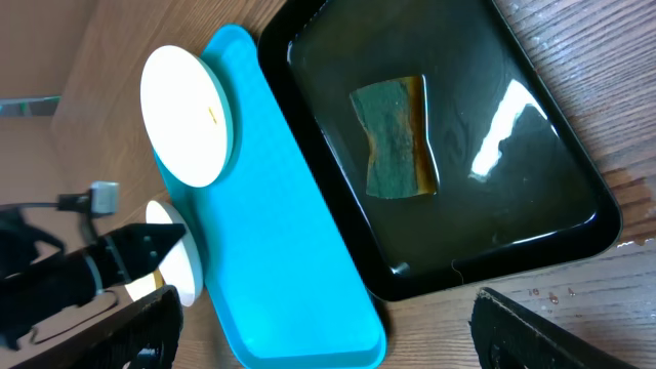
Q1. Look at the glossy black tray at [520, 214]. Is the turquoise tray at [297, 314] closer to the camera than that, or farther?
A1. Farther.

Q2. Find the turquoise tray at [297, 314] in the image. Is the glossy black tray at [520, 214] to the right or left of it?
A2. Right.

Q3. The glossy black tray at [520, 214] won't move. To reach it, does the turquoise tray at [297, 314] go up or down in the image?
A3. Up.

